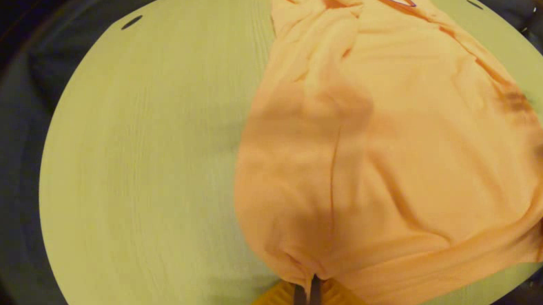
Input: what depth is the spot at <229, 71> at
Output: About 0.203 meters
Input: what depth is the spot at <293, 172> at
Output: About 0.143 meters
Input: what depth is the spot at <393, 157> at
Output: About 0.138 meters
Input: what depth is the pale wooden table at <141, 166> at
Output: About 0.183 meters
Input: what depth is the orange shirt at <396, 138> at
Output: About 0.143 meters
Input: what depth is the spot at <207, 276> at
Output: About 0.139 meters
